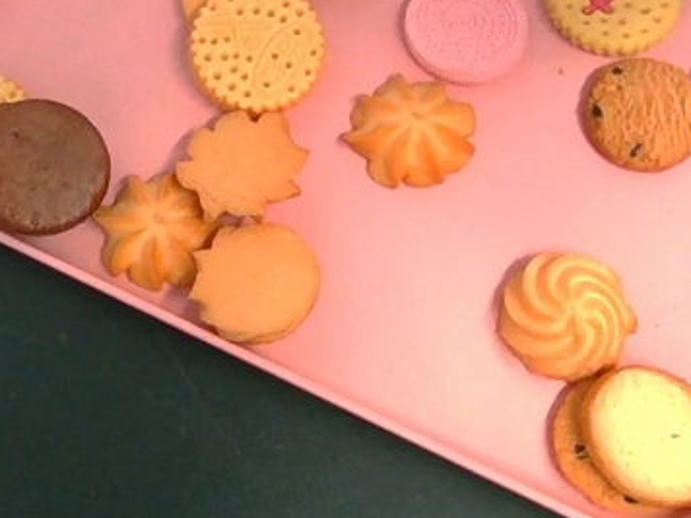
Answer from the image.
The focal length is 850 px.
Suppose a toy car drives from the pink tray seen at (61, 20) straight to the photo's left side. Does it have to cross the middle of the photo?
no

Coming at the dark brown cookie seen at (37, 156) from the side opposite the orange cookie seen at (255, 291): is that the left or right in the camera image?
left

In the picture, if the dark brown cookie seen at (37, 156) slid a little to the left, would the sideways gap between the dark brown cookie seen at (37, 156) and the orange cookie seen at (255, 291) widen?
yes

